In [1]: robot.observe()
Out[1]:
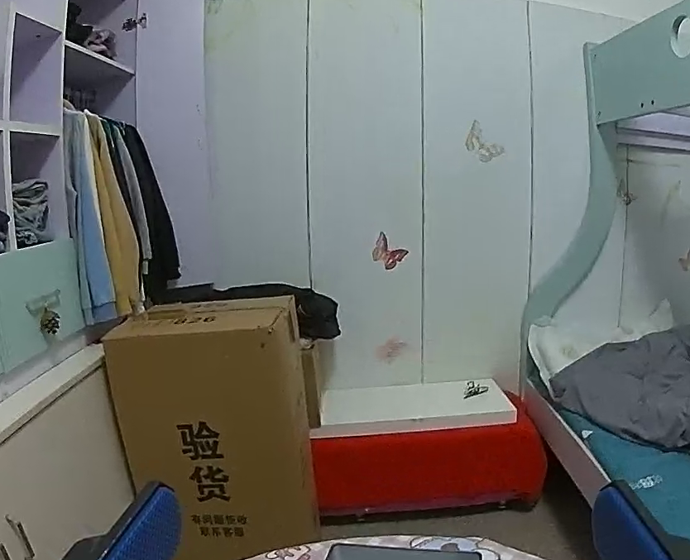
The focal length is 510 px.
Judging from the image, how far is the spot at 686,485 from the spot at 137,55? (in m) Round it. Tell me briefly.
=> 2.1 m or so.
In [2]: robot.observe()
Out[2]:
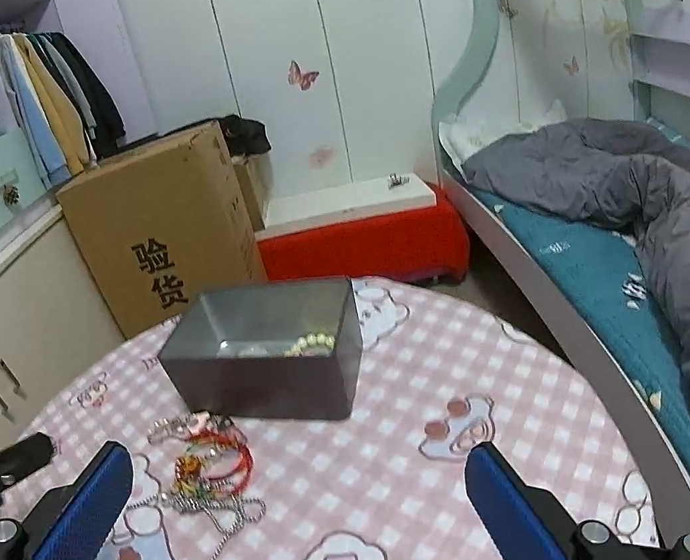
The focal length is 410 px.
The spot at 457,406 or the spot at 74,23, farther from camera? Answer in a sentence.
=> The spot at 74,23 is further.
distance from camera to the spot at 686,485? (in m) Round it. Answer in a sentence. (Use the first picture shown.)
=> It's 0.9 m away.
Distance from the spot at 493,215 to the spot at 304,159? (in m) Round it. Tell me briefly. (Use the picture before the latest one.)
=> Looks like 0.7 m.
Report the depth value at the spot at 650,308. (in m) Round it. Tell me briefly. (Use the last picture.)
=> 0.7 m.
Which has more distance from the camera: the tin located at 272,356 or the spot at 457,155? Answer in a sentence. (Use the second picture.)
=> The spot at 457,155 is further away.
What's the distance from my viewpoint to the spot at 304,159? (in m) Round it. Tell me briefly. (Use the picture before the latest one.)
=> 1.7 m.
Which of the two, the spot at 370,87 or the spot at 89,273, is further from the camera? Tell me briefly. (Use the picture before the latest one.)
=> Farther: the spot at 370,87
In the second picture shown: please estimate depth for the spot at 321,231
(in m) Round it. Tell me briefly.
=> Maybe 1.5 m.
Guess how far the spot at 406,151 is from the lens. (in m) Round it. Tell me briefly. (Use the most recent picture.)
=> Around 1.7 m.
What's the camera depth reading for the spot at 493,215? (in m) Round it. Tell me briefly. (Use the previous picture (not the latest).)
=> 1.7 m or so.
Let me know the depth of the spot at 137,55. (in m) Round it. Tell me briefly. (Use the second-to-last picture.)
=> 1.6 m, roughly.
